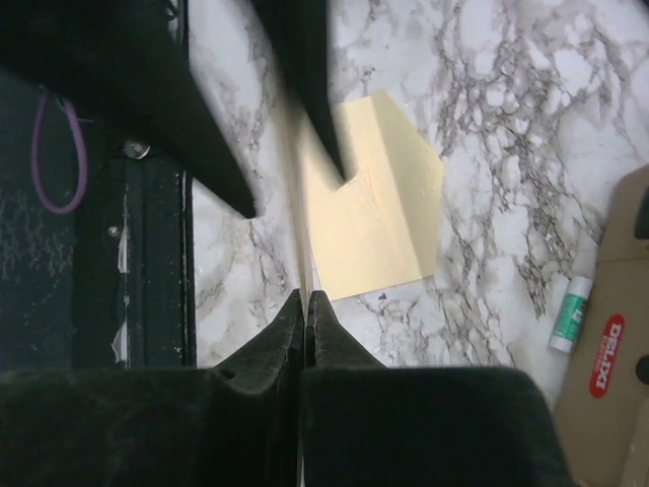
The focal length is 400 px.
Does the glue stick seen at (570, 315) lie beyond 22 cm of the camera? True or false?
True.

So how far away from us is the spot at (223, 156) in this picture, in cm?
12.6 cm.

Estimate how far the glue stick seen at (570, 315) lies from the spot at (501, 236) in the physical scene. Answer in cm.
10.7 cm.

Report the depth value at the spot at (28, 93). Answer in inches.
18.8 in.

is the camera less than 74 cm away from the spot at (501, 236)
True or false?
True.

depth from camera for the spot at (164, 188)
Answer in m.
0.461 m.

